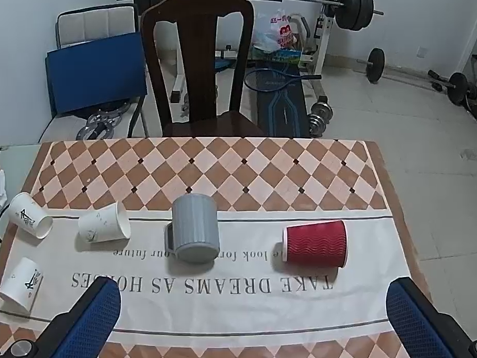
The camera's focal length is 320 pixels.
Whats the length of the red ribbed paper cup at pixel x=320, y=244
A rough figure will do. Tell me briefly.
About 11cm, I think.
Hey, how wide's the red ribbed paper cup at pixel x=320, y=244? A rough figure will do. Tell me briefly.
8cm or so.
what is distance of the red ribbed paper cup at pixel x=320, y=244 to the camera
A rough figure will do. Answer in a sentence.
I'd say 53cm.
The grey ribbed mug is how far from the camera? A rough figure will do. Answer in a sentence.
That's 51cm.
